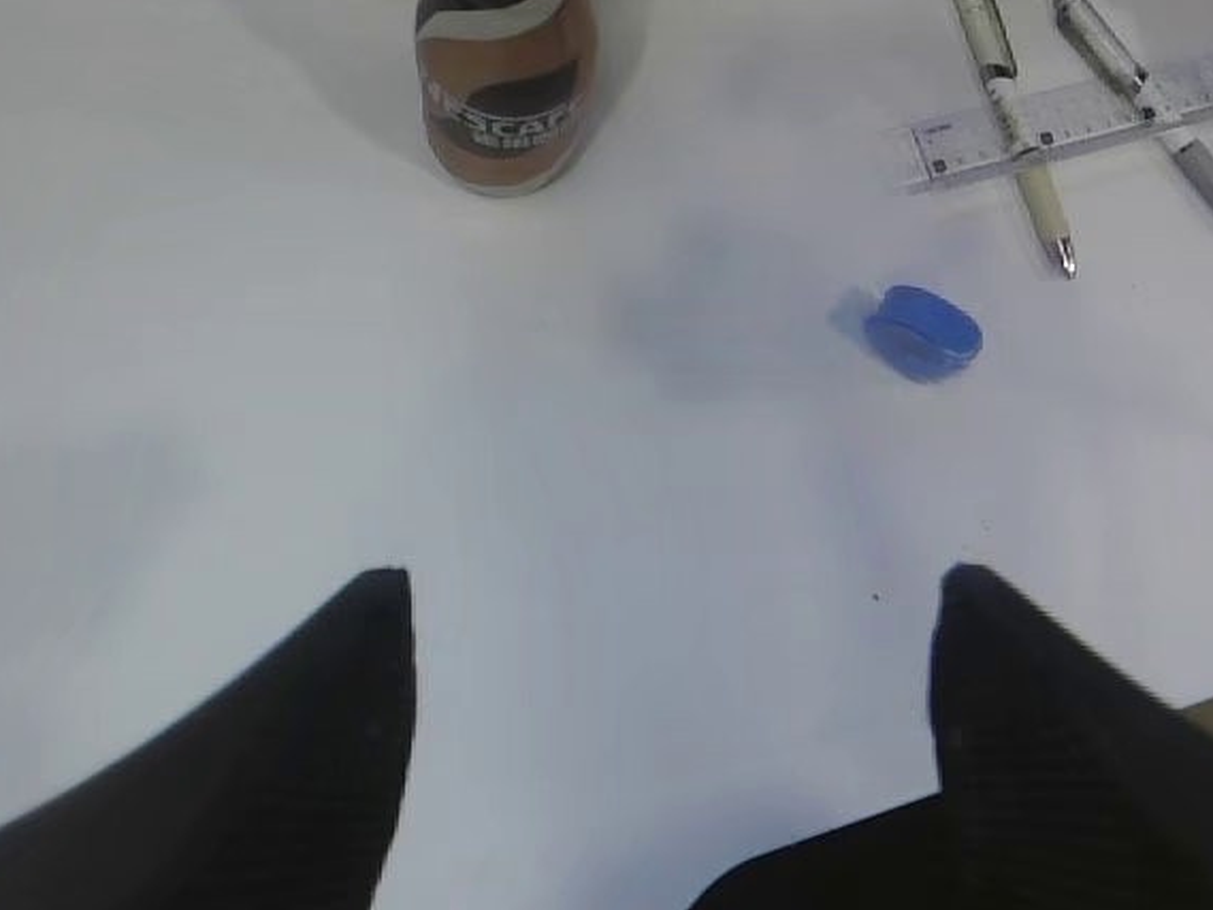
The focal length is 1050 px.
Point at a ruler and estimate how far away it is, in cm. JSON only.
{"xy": [956, 150], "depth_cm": 43.1}
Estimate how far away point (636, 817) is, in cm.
35.4
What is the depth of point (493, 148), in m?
0.355
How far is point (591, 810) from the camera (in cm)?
35.2
